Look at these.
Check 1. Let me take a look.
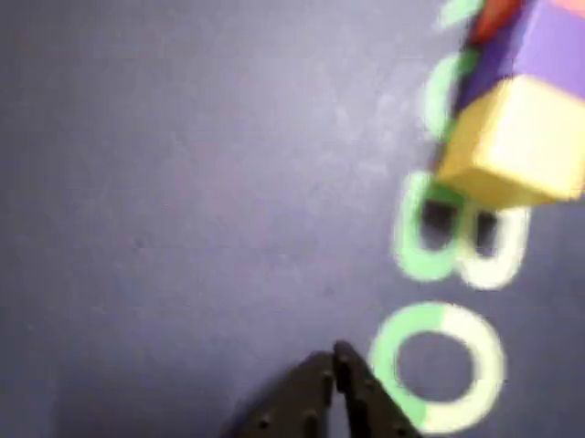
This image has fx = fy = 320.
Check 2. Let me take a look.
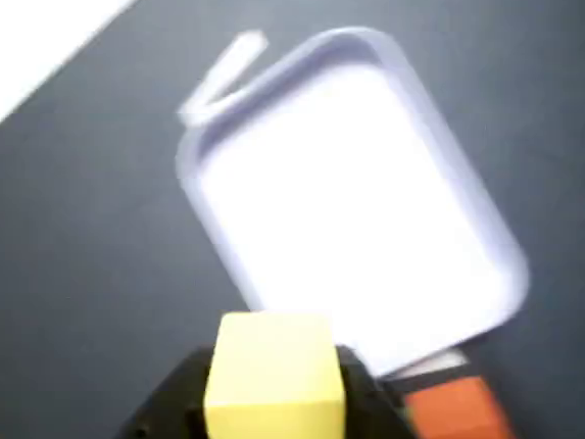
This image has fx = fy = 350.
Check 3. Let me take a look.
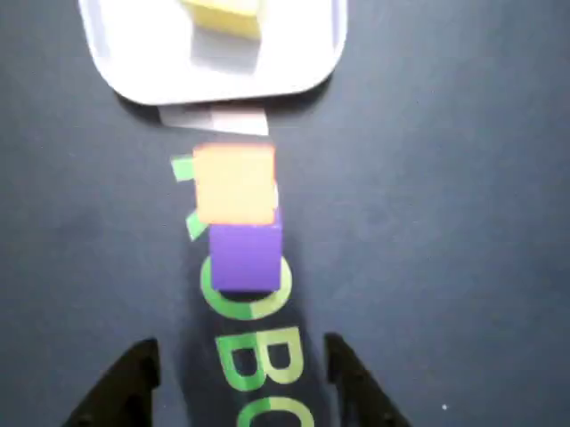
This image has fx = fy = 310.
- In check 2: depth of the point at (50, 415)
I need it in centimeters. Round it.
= 26
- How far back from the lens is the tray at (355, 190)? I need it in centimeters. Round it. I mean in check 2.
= 21
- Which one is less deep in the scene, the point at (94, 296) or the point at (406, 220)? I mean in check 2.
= point at (406, 220)
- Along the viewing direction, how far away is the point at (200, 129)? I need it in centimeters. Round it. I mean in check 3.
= 17
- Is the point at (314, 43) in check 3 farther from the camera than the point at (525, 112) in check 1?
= yes
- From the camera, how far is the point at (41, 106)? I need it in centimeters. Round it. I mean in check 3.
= 17
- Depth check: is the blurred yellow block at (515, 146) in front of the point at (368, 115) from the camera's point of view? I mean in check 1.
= yes
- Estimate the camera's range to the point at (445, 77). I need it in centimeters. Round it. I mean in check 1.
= 11
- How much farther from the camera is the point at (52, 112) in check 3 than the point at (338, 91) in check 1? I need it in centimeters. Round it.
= 6
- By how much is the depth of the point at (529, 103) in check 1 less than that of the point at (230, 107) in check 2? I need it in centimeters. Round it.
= 14
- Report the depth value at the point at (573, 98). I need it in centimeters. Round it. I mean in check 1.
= 9
